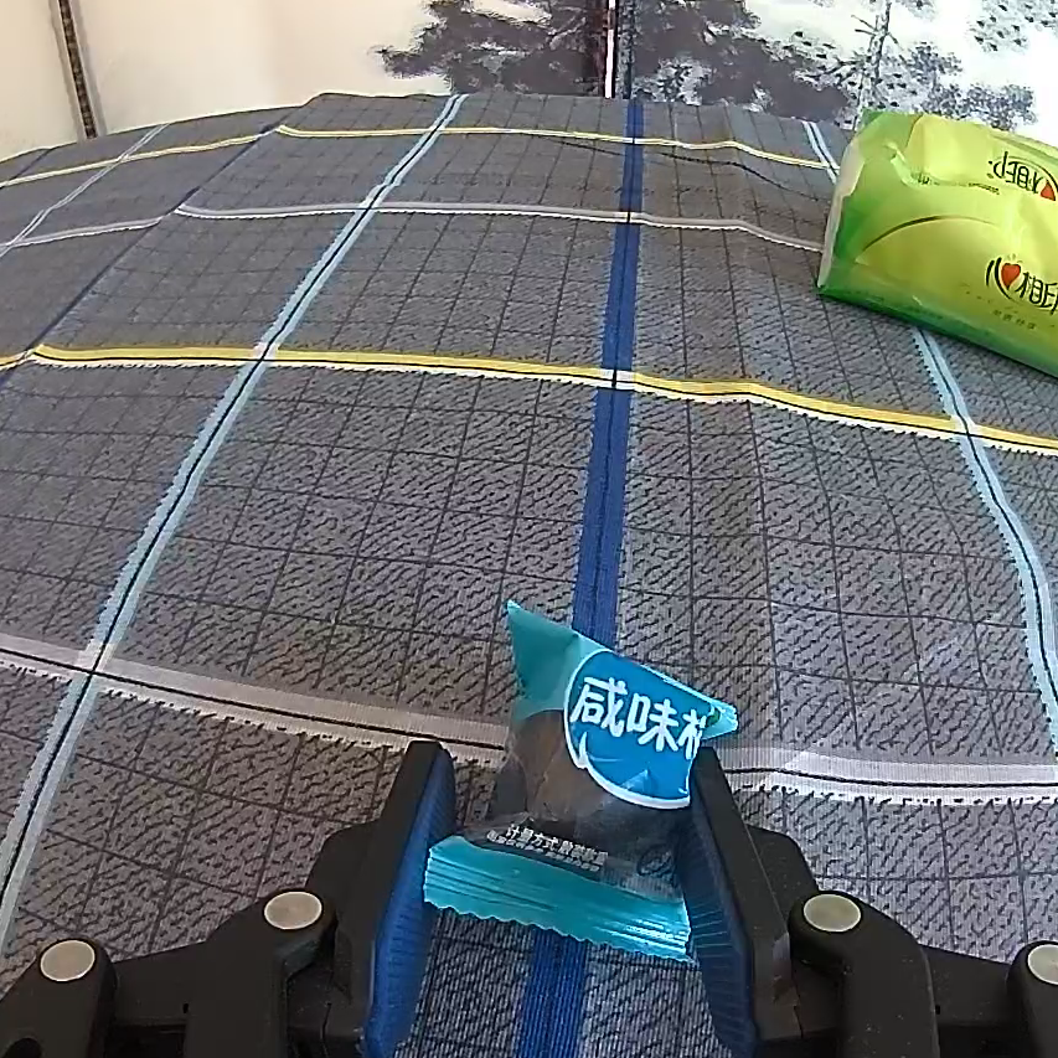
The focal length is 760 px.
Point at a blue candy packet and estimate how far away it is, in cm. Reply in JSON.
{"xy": [569, 852], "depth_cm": 9.9}
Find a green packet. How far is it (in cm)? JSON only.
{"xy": [970, 230], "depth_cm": 19.5}
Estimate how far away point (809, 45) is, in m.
0.460
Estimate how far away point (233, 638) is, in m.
0.146
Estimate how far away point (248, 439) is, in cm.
18.5
